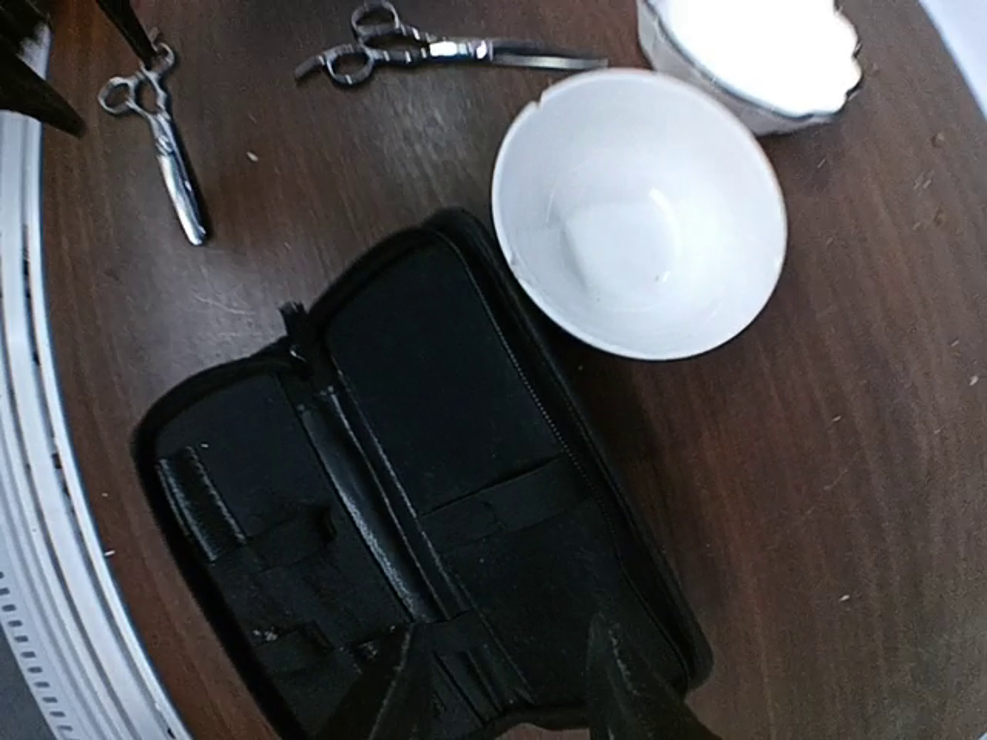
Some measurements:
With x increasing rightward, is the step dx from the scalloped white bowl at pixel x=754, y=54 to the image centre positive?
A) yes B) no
B
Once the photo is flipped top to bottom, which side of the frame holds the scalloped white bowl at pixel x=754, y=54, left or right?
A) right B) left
A
